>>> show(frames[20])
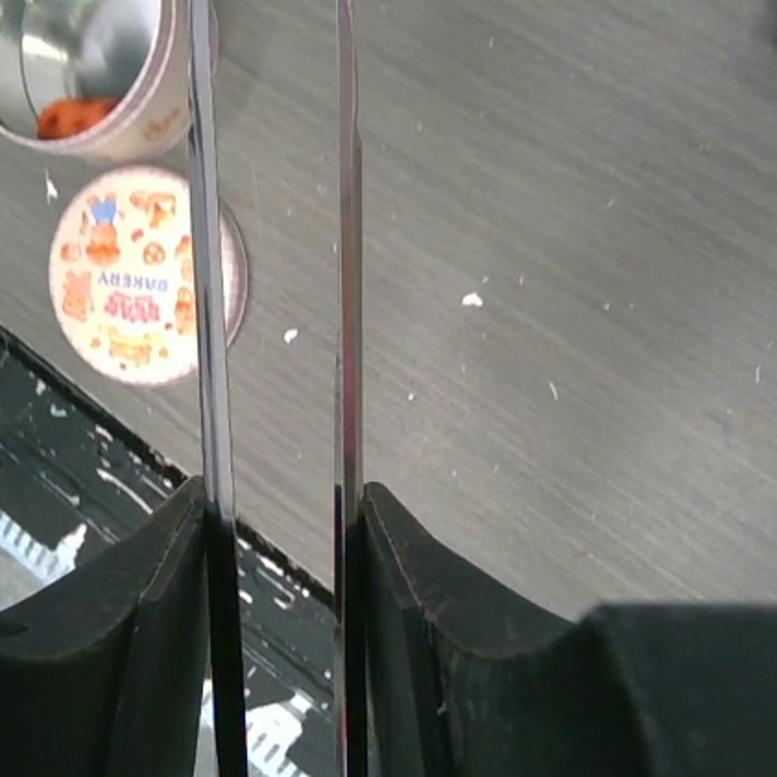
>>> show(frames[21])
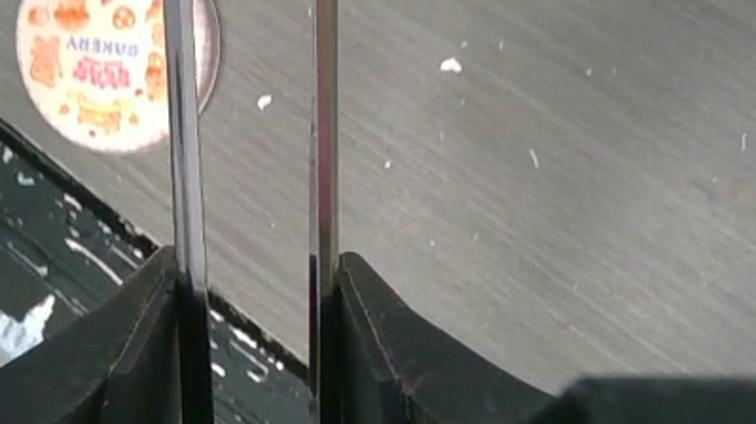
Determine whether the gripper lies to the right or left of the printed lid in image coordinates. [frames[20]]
right

